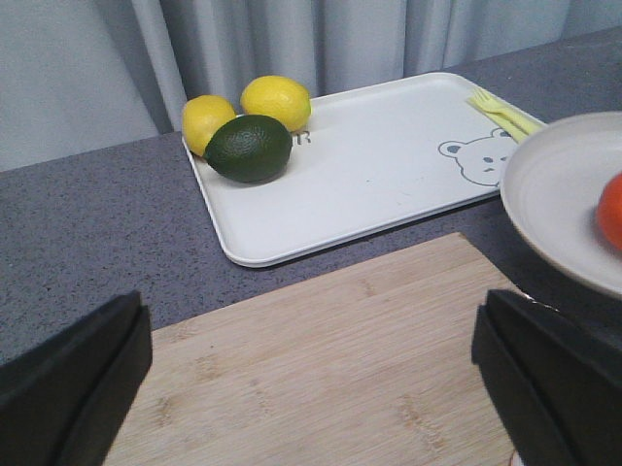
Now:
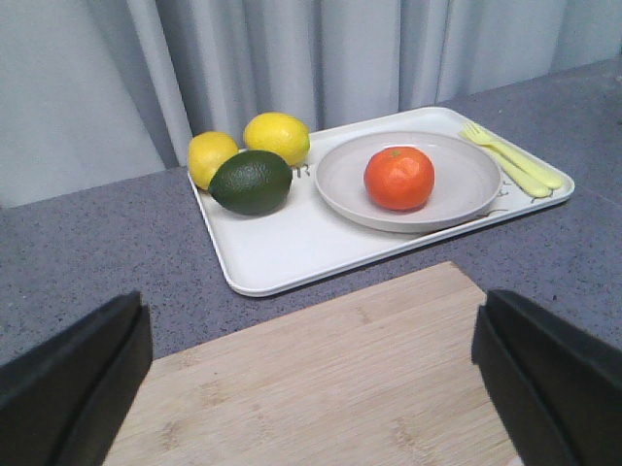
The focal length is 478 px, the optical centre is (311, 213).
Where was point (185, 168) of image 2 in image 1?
[179, 133]
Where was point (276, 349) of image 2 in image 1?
[275, 321]
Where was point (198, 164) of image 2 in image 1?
[193, 129]
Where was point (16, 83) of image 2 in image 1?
out of view
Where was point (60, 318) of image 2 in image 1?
[49, 288]
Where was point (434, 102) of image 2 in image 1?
[441, 67]
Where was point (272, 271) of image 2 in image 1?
[271, 241]
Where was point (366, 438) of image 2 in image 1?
[371, 415]
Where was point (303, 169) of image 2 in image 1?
[304, 136]
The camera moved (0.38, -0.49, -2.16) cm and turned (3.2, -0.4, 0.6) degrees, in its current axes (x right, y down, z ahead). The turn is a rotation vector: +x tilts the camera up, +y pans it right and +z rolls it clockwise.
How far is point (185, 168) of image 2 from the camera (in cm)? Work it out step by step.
Same point in image 1: (179, 133)
Lens distortion: small
Corrected for the turn = (179, 133) rotated by (-3.2, 0.4, -0.6) degrees = (183, 162)
Parallax in y = 162 - 168 = -6 px, too small to triangulate
Depth by eye: about 60.7 cm
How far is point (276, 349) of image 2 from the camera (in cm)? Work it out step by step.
Same point in image 1: (275, 321)
Lens distortion: small
Corrected for the turn = (275, 321) rotated by (-3.2, 0.4, -0.6) degrees = (279, 350)
Parallax in x = 279 - 276 = 3 px, too small to triangulate
Depth by eye: about 34.3 cm
